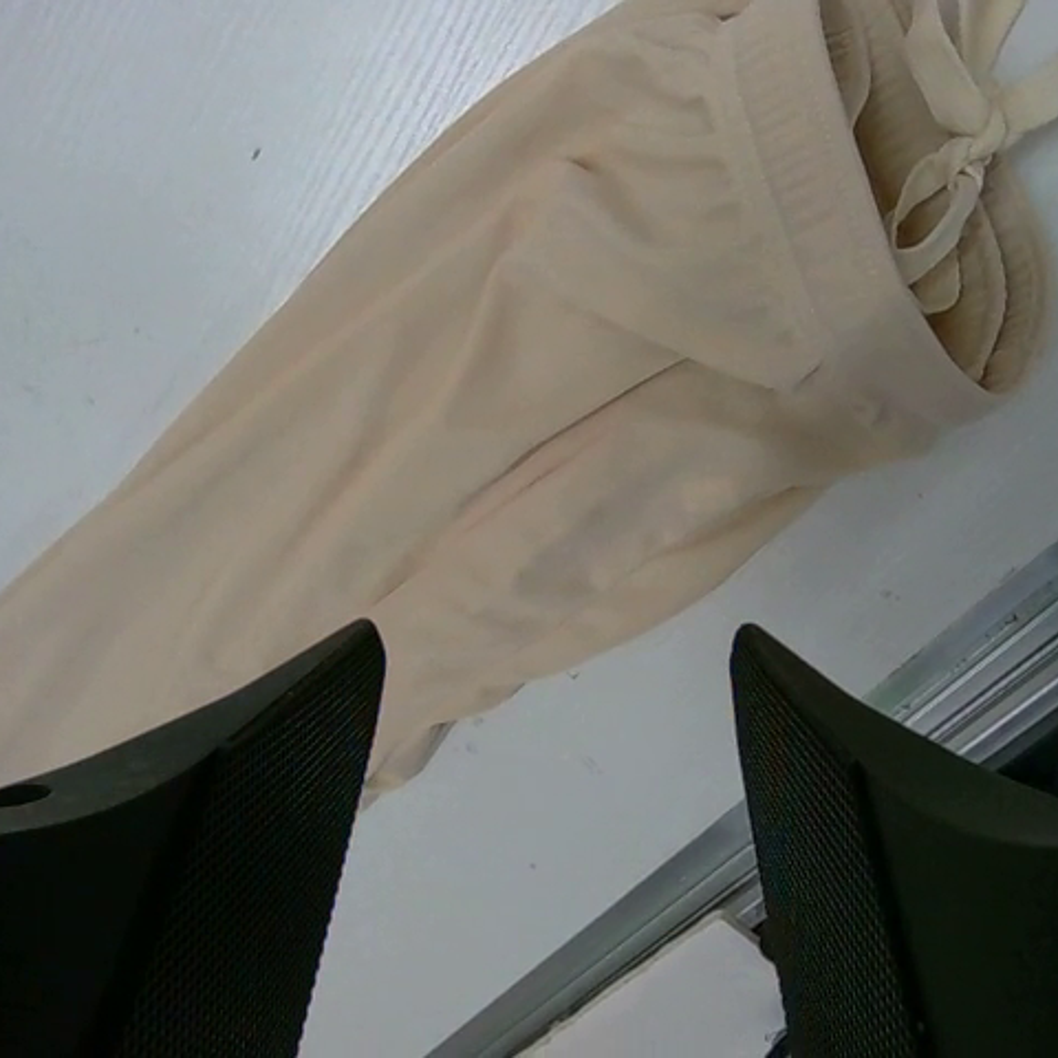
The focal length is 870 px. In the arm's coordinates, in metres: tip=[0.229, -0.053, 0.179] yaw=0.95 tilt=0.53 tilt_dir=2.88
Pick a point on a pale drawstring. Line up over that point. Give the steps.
Pale drawstring: pixel (988, 115)
Spot straight below the gripper: (670, 406)
Offset right in the image ≈ 0.091 m
Offset up in the image ≈ 0.093 m
Image right, in the arm's axes = (cos(yaw), sin(yaw)) = (cos(0.95), sin(0.95)) = (0.582, 0.813)
Image up, in the arm's axes = (-sin(yaw), cos(yaw)) = (-0.813, 0.582)
Move = offset right × image right + offset up × image up = 0.091 × (0.582, 0.813) + 0.093 × (-0.813, 0.582) = (-0.023, 0.128) m
Goal = tip + move = (0.229, -0.053) + (-0.023, 0.128) = (0.206, 0.075) m
Distance to move = √((-0.023)² + 0.128²) = 0.130 m
Lined up to begin with (within 0.02 m)? 0.130 ≥ 0.02, so no
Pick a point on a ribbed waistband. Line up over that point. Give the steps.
Ribbed waistband: pixel (865, 320)
Spot straight below the gripper: (670, 406)
Offset right in the image ≈ 0.062 m
Offset up in the image ≈ 0.032 m
Image right, in the arm's axes = (cos(yaw), sin(yaw)) = (cos(0.95), sin(0.95)) = (0.582, 0.813)
Image up, in the arm's axes = (-sin(yaw), cos(yaw)) = (-0.813, 0.582)
Move = offset right × image right + offset up × image up = 0.062 × (0.582, 0.813) + 0.032 × (-0.813, 0.582) = (0.010, 0.069) m
Goal = tip + move = (0.229, -0.053) + (0.010, 0.069) = (0.239, 0.016) m
Distance to move = √(0.010² + 0.069²) = 0.070 m
Lined up to begin with (within 0.02 m)? 0.070 ≥ 0.02, so no
